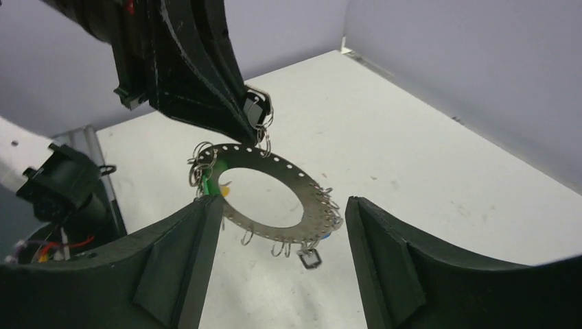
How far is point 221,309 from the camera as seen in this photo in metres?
0.401

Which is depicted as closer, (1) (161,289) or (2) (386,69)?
(1) (161,289)

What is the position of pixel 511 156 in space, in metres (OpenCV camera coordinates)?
(0.455, -0.015, 0.601)

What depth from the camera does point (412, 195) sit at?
21.00 inches

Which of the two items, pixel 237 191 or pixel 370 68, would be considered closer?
pixel 237 191

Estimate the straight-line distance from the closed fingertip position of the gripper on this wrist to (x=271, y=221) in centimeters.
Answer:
35.7

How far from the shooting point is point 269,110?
23.2 cm

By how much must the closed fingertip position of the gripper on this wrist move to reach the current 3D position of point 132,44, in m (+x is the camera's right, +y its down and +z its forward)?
(-0.094, -0.093, 0.034)

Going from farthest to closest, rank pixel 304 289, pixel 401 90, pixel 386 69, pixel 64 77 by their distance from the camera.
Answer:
1. pixel 386 69
2. pixel 401 90
3. pixel 64 77
4. pixel 304 289

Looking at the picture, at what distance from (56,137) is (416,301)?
2.614ft

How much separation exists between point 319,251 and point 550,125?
51.2cm

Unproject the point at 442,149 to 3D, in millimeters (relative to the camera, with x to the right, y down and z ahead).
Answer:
(320, -31, 618)

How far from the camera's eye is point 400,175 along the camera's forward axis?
56.5 cm

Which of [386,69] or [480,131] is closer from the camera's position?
[480,131]

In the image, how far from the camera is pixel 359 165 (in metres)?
0.586

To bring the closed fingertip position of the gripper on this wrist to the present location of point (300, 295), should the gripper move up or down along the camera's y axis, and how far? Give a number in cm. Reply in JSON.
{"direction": "down", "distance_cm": 16.4}

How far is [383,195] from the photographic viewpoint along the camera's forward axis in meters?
0.534

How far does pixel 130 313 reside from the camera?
66 millimetres

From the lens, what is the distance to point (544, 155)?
593mm

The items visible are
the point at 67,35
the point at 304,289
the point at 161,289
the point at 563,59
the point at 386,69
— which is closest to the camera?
the point at 161,289

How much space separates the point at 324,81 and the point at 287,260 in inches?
20.45

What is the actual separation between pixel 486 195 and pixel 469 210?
56 millimetres

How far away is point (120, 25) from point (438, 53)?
71.4 cm

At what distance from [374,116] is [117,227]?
1.866ft

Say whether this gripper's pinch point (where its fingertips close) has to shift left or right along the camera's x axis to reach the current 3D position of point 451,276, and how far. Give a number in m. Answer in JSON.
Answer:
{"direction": "right", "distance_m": 0.034}

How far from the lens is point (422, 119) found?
0.687 meters

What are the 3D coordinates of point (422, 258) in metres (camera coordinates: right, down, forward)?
(0.032, 0.022, 0.070)
